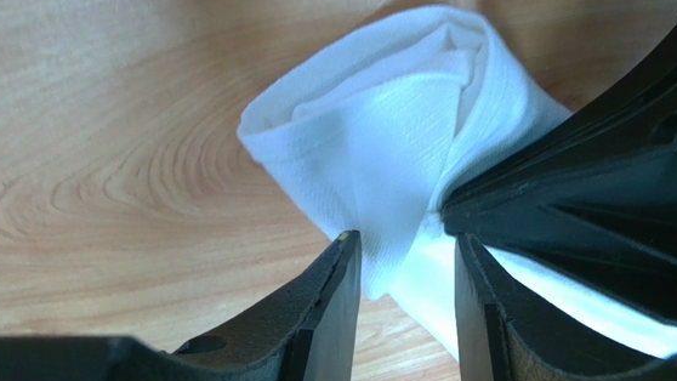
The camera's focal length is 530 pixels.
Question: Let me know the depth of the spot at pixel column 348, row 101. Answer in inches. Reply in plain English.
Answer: Around 5.4 in.

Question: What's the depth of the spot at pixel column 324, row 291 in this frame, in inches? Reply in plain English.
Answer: Its depth is about 4.0 in.

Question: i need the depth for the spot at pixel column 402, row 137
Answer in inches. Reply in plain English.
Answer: I'd say 5.5 in.

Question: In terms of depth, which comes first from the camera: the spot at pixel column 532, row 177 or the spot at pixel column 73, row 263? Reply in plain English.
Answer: The nearer one is the spot at pixel column 532, row 177.

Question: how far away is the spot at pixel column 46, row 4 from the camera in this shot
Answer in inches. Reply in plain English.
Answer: That's 5.3 in.

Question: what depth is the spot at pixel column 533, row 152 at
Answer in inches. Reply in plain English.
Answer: 5.8 in from the camera.

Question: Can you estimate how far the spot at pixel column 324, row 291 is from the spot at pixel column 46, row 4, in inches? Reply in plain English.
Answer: Around 3.9 in.

